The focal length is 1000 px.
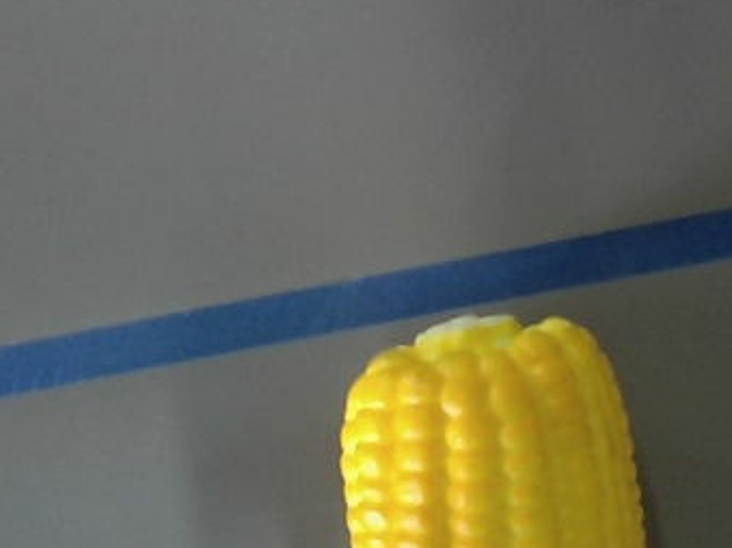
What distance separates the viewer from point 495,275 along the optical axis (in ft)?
0.645

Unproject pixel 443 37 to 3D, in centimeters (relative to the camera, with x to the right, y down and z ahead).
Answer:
(1.5, -4.6, 19.9)

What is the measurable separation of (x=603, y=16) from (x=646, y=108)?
2.0 centimetres

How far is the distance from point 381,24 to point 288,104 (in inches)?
0.94

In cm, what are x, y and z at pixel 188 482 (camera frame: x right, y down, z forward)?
(-3.5, 4.1, 19.8)

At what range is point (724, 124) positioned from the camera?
0.641ft

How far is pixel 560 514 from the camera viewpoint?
156 millimetres

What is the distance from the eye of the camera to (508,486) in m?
0.155

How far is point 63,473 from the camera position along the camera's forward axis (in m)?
0.199

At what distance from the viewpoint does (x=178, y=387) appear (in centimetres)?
19.9

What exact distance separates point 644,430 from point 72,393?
4.46 inches

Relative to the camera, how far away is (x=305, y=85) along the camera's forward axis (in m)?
0.200

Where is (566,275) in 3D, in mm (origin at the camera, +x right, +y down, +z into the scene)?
(40, 0, 196)

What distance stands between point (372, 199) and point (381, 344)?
2.9cm

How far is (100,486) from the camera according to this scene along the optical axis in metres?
0.198

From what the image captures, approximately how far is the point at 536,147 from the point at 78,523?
11.7 cm

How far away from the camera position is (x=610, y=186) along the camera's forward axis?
7.72 inches

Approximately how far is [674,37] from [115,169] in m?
0.113
